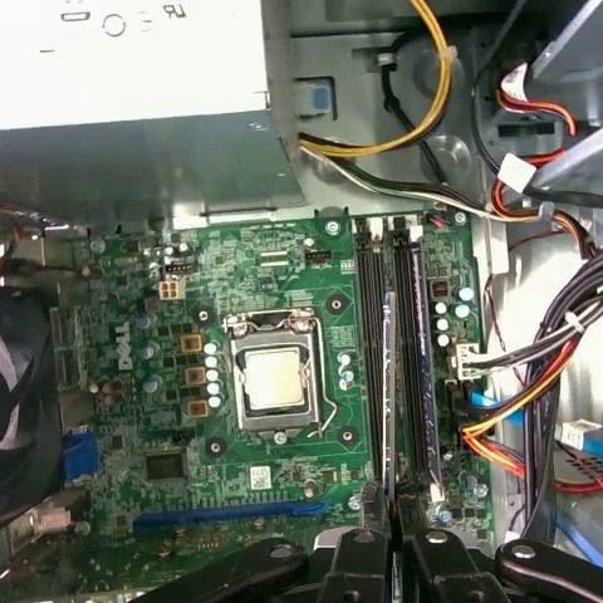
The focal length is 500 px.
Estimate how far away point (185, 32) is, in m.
0.14
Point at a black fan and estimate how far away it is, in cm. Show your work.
Pixel: (11, 434)
Opposite edges: (11, 289), (11, 519)
Size in pixels = 519 − 289 = 230 px
True size ≈ 9.3 cm
Distance = focal length × true size ÷ size in pixels = 500 × 9.3 ÷ 230 = 20.2 cm
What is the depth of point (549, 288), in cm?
30.4
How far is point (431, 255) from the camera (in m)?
0.28
